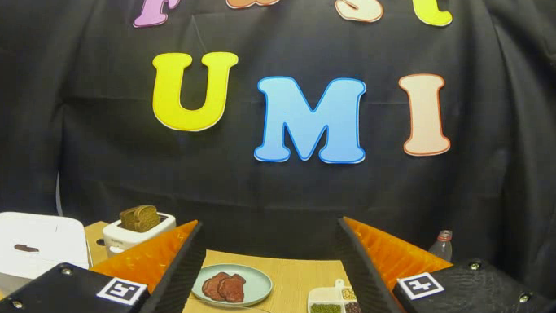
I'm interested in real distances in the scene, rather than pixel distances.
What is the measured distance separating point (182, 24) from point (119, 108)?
0.45 m

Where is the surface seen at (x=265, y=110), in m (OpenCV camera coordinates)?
(-0.038, -0.164, 0.816)

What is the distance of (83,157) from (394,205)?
3.844 feet

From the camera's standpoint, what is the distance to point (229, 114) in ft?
2.72

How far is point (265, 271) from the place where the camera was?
0.68 m

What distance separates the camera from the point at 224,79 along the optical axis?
0.82m

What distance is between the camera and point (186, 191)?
0.84 meters

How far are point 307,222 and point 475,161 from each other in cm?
59.6

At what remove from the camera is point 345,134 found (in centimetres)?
79.0

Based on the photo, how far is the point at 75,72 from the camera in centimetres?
85.2

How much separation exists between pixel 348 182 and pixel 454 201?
0.39 meters

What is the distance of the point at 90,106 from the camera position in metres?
0.85

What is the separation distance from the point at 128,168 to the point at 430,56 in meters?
1.19

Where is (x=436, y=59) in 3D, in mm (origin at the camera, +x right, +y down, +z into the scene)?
(579, -360, 753)

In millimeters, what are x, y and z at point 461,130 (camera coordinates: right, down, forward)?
(636, -70, 740)

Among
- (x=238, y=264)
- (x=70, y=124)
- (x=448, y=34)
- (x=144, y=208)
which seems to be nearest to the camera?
(x=144, y=208)

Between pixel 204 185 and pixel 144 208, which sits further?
pixel 204 185

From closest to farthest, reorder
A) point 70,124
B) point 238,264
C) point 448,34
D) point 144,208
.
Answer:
point 144,208 → point 238,264 → point 448,34 → point 70,124

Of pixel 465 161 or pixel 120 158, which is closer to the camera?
pixel 465 161

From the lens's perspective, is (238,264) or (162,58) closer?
(238,264)

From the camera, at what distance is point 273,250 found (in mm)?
818

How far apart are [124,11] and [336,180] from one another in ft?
3.80

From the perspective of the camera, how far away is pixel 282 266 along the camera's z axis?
710 mm
